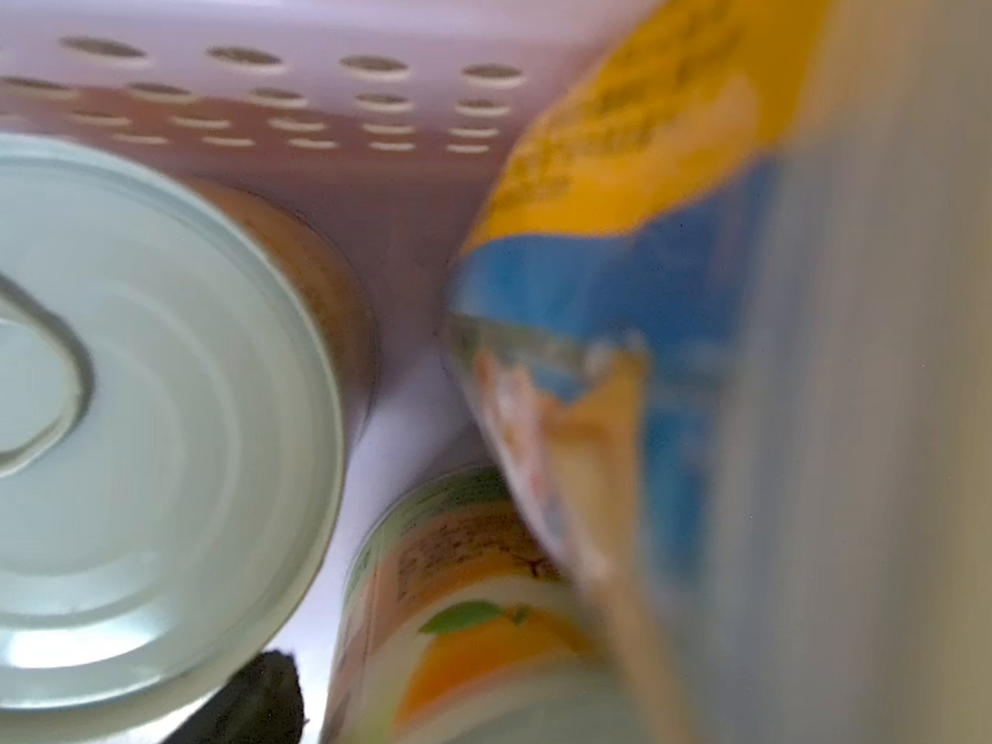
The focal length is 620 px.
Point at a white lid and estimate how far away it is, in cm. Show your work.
Pixel: (64, 582)
Edge pixels: (12, 137), (26, 707)
Apparent size = sqrt((26 - 12)**2 + (707 - 137)**2) = 570 px
Real size ~ 6.8 cm
Depth = focal length * real size / apparent size = 620 * 6.8 / 570 = 7.4 cm
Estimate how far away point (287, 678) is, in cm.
9.3
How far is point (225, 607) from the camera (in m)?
0.08
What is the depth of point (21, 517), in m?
0.08
